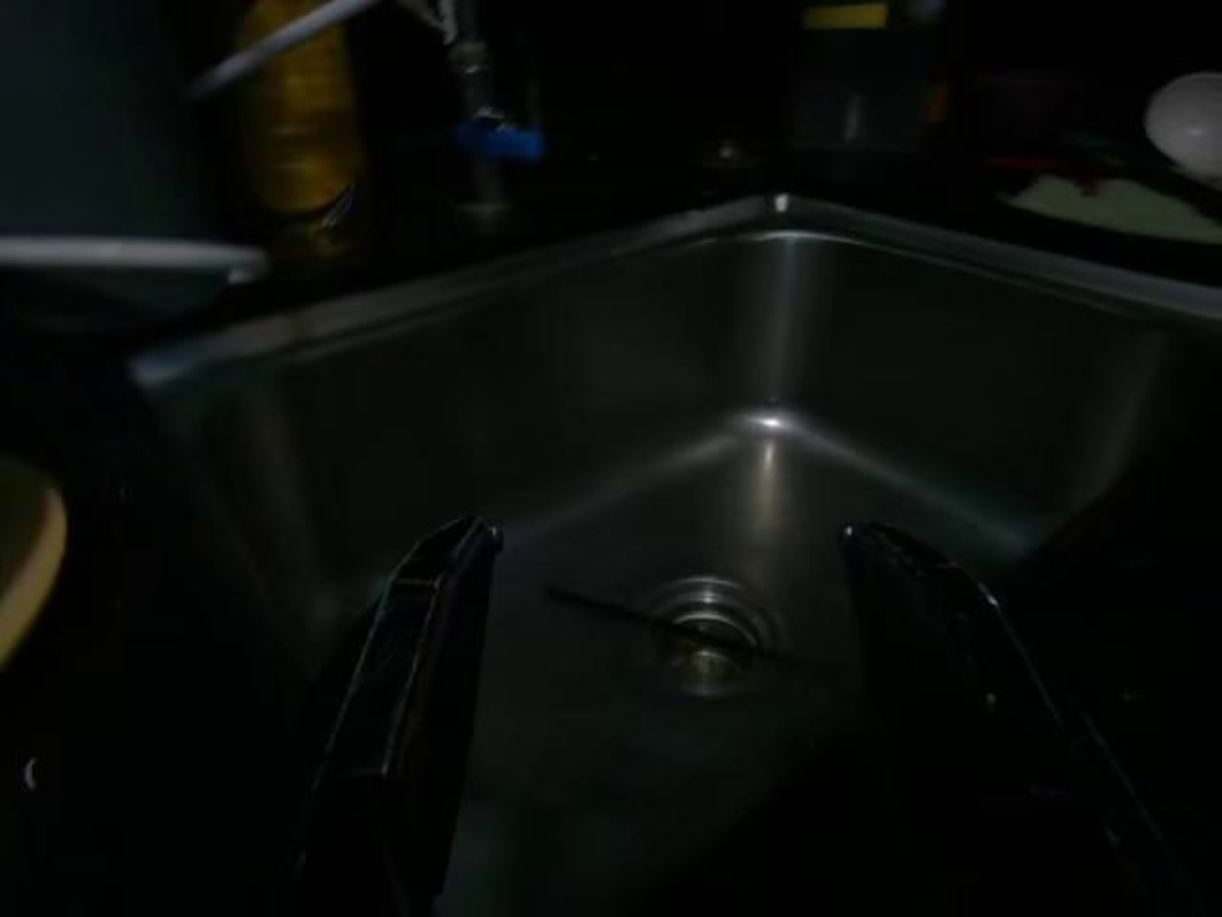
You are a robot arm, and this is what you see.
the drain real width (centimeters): 8.6
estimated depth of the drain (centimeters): 52.3
